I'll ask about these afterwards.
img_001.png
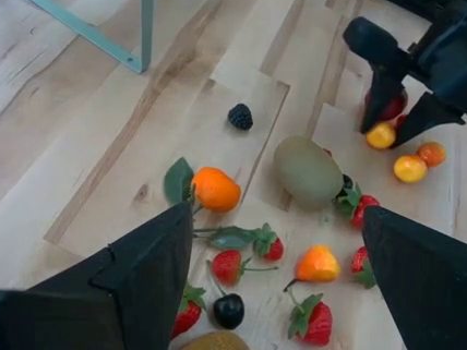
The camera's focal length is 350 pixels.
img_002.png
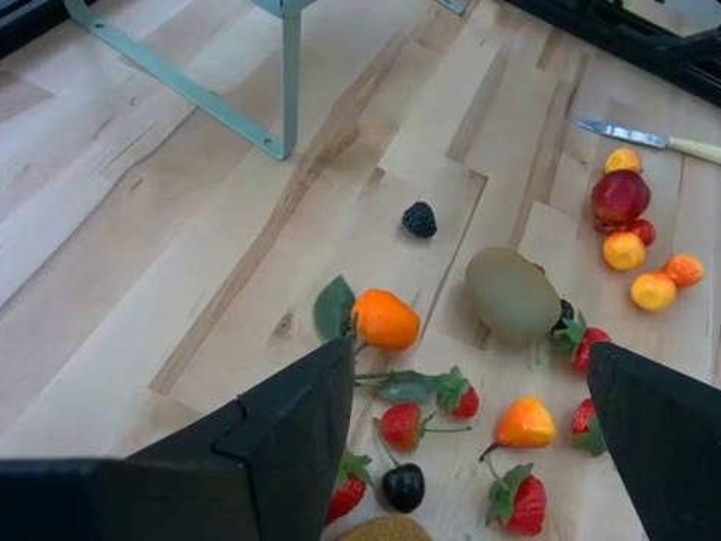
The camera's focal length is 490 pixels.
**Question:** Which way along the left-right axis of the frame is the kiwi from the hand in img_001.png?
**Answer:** right

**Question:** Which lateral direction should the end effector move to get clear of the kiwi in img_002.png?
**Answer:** left

